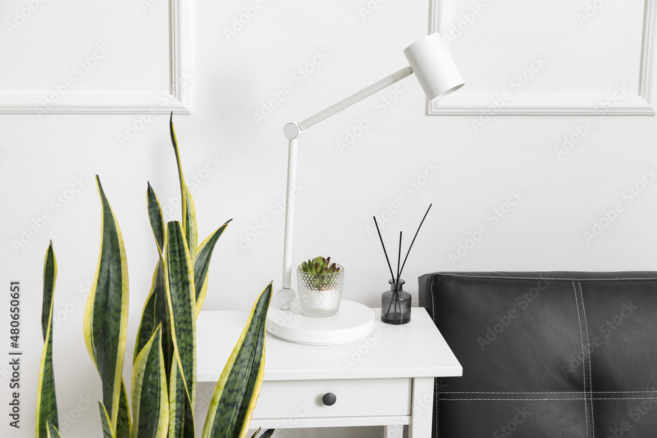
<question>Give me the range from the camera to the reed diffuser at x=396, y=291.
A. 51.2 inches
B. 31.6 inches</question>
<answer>A</answer>
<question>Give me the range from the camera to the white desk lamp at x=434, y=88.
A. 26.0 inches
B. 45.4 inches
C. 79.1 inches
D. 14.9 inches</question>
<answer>B</answer>
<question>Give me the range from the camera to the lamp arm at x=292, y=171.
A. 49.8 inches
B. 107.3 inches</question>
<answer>A</answer>
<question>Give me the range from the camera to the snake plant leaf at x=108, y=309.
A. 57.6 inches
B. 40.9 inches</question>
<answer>B</answer>
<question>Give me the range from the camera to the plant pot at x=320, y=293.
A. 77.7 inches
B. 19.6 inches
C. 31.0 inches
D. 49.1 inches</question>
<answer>D</answer>
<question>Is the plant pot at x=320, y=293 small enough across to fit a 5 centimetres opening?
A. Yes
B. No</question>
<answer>B</answer>
